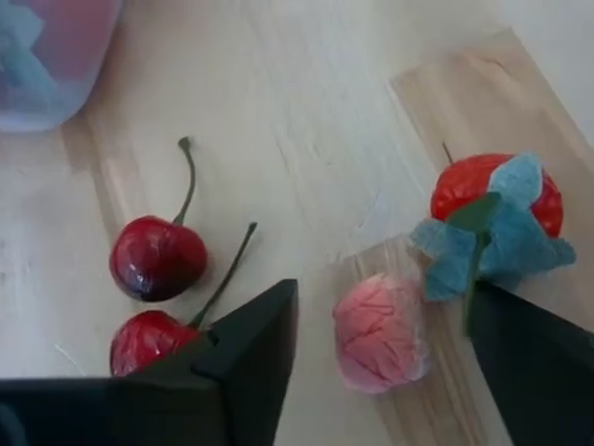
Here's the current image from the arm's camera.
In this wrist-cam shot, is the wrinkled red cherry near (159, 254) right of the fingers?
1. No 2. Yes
1. No

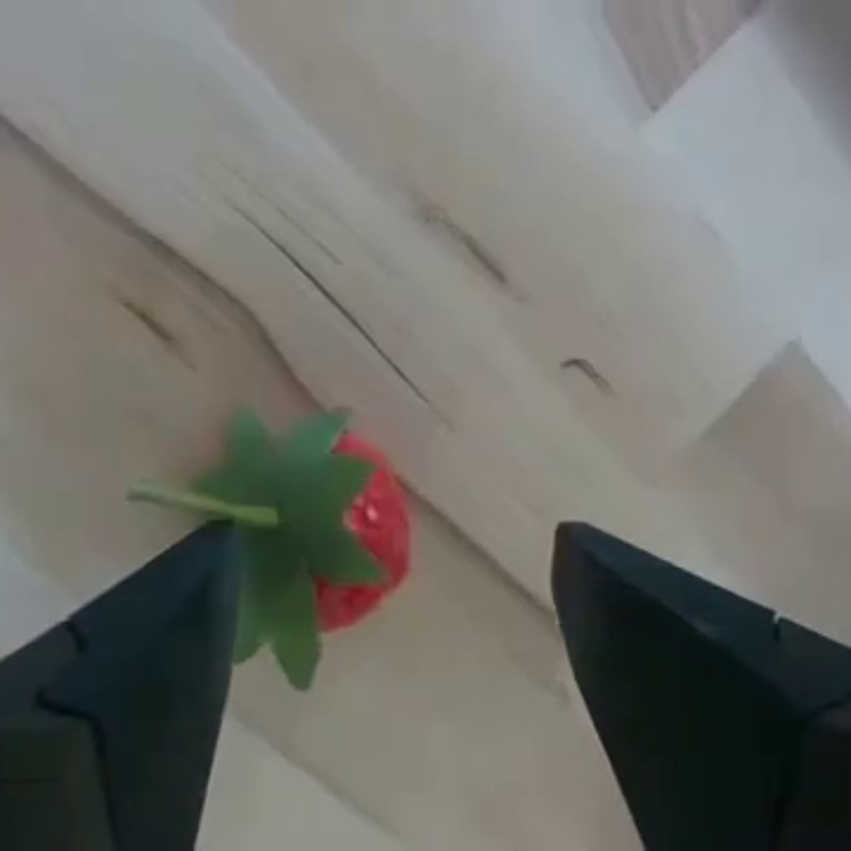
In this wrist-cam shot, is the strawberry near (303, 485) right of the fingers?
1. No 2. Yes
1. No

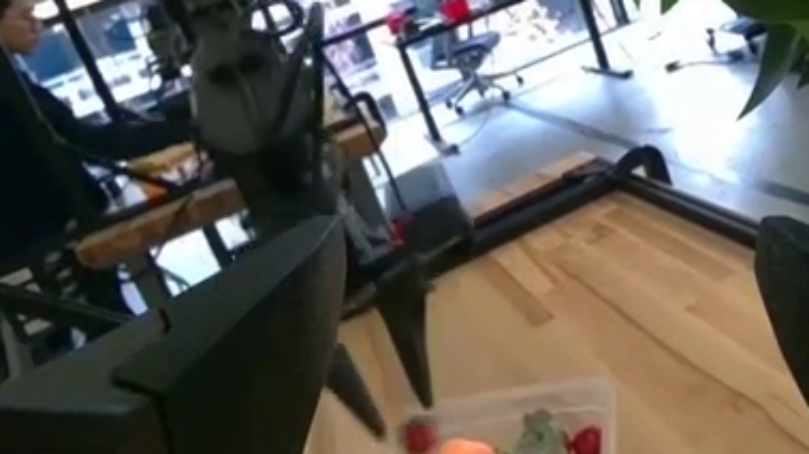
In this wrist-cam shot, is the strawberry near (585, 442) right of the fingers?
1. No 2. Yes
2. Yes

